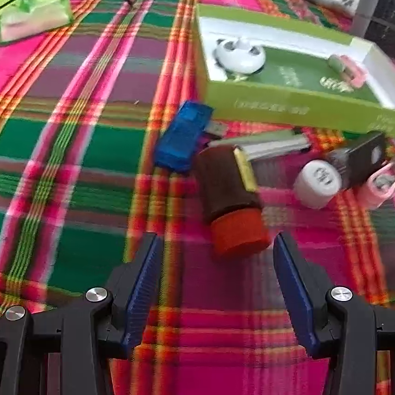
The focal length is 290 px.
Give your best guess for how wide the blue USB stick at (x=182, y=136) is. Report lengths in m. About 0.023 meters.
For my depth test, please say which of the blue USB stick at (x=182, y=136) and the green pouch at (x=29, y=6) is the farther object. The green pouch.
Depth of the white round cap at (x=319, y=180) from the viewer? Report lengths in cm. About 16.8 centimeters.
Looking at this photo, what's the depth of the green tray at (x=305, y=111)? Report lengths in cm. About 20.8 centimeters.
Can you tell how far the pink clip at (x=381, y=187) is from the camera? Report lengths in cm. About 18.2 centimeters.
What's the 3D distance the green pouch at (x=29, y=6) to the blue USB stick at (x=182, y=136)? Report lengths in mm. About 231 millimeters.
